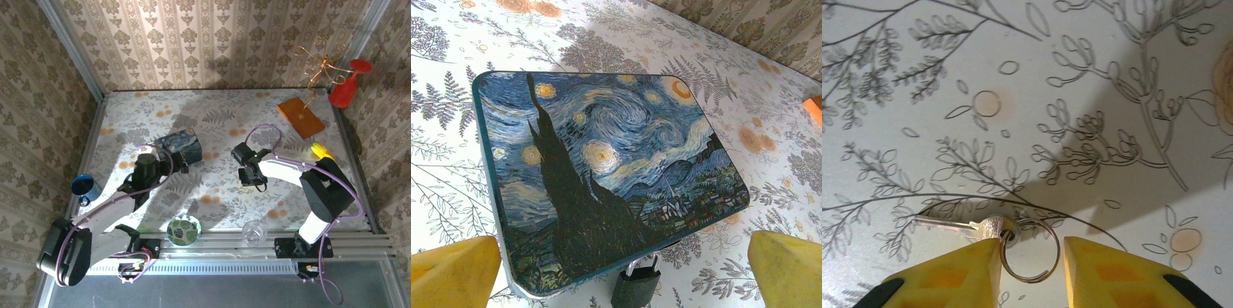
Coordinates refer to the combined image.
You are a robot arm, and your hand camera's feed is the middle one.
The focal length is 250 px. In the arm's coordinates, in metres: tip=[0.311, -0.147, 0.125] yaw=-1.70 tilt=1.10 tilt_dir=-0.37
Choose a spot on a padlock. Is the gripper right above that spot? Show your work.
Padlock: pixel (635, 289)
Spot straight below the gripper: (592, 262)
Offset right in the image ≈ 0.050 m
Offset up in the image ≈ -0.005 m
Image right, in the arm's axes = (cos(yaw), sin(yaw)) = (cos(-1.70), sin(-1.70)) = (-0.129, -0.992)
Image up, in the arm's axes = (-sin(yaw), cos(yaw)) = (0.992, -0.129)
Move = offset right * image right + offset up * image up = 0.050 * (-0.129, -0.992) + (-0.005) * (0.992, -0.129) = (-0.011, -0.049) m
New position = tip + move = (0.311, -0.147) + (-0.011, -0.049) = (0.300, -0.196) m
Length of the move = sqrt((-0.011)^2 + (-0.049)^2) = 0.050 m
Lined up (within 0.02 m)? 0.050 >= 0.02, so no
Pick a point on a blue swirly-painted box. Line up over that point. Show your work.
Blue swirly-painted box: pixel (604, 160)
Spot straight below the gripper: (592, 262)
Offset right in the image ≈ 0.004 m
Offset up in the image ≈ 0.058 m
Image right, in the arm's axes = (cos(yaw), sin(yaw)) = (cos(-1.70), sin(-1.70)) = (-0.129, -0.992)
Image up, in the arm's axes = (-sin(yaw), cos(yaw)) = (0.992, -0.129)
Move = offset right * image right + offset up * image up = 0.004 * (-0.129, -0.992) + 0.058 * (0.992, -0.129) = (0.057, -0.011) m
New position = tip + move = (0.311, -0.147) + (0.057, -0.011) = (0.368, -0.158) m
Length of the move = sqrt(0.057^2 + (-0.011)^2) = 0.058 m
Lined up before the move (within 0.02 m)? 0.058 >= 0.02, so no
